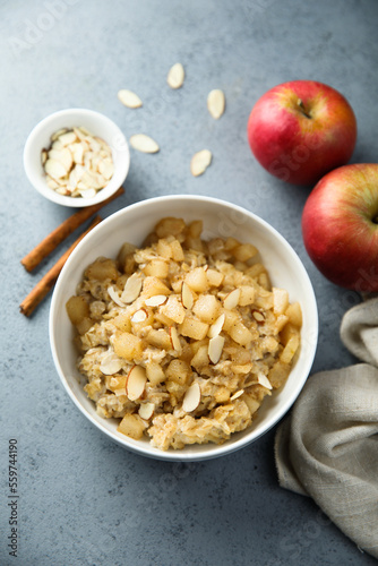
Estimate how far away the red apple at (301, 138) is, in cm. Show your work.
Endpoints: (247, 132), (357, 132)
True span ≈ 7.6 cm
Apparent span = 357 - 247 = 110 px
Focal length ≈ 960 px
Depth = focal length · true span / apparent span = 960 · 7.6 / 110 = 66.3 cm
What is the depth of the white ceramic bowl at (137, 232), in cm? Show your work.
Endpoints: (49, 327), (317, 327)
True span ≈ 17.5 cm
Apparent span = 317 - 49 = 268 px
Depth = focal length · true span / apparent span = 960 · 17.5 / 268 = 62.7 cm
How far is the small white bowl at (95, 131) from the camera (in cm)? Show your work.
Endpoints: (22, 158), (130, 158)
True span ≈ 7.4 cm
Apparent span = 130 - 22 = 108 px
Depth = focal length · true span / apparent span = 960 · 7.4 / 108 = 65.8 cm
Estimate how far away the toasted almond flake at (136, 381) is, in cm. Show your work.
Endpoints: (139, 365), (132, 401)
True span ≈ 2.3 cm
Apparent span = √((139 - 132)² + (401 - 365)²) = 37 px
Depth = focal length · true span / apparent span = 960 · 2.3 / 37 = 59.7 cm
